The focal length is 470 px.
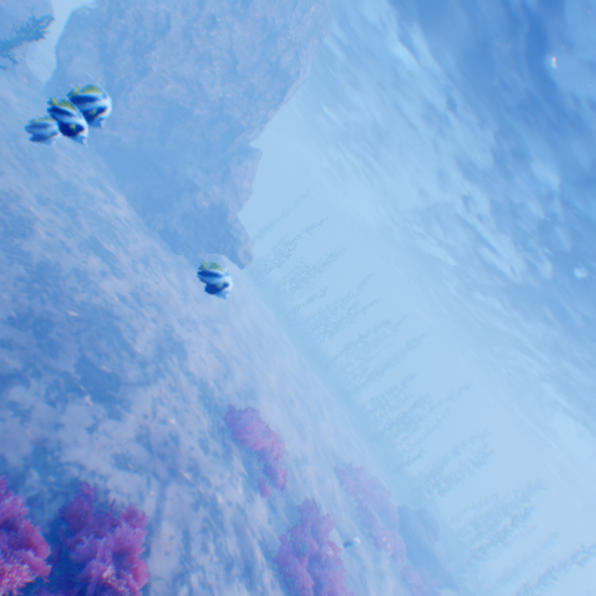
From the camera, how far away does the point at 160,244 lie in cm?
1946

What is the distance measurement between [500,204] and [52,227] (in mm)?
17545

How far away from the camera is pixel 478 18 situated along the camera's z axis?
43.6 feet

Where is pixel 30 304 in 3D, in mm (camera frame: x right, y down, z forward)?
(-5263, 104, 9327)

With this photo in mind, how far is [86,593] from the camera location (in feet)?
19.4

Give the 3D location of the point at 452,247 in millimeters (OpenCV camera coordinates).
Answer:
(10305, -3486, 31383)

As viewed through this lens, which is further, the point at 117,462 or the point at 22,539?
the point at 117,462

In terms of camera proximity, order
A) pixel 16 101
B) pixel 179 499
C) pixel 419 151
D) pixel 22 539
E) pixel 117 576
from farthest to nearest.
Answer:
pixel 419 151
pixel 16 101
pixel 179 499
pixel 117 576
pixel 22 539

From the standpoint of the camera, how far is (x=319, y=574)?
11.0 m

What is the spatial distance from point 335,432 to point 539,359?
15.1 metres

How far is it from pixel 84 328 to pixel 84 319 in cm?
30

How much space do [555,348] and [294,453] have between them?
59.6ft

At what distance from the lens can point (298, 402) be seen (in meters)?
23.1

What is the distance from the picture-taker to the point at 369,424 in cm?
4009

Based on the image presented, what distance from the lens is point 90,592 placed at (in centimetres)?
596

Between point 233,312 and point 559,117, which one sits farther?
point 233,312

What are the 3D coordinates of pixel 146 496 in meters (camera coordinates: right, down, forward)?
(-2.56, 3.32, 8.20)

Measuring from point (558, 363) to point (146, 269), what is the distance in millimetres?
24677

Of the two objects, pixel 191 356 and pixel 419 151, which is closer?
pixel 191 356

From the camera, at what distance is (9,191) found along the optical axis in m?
11.0

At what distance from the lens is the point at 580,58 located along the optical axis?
11.1 m

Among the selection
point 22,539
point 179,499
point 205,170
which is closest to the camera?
point 22,539

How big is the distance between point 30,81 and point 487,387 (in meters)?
56.4
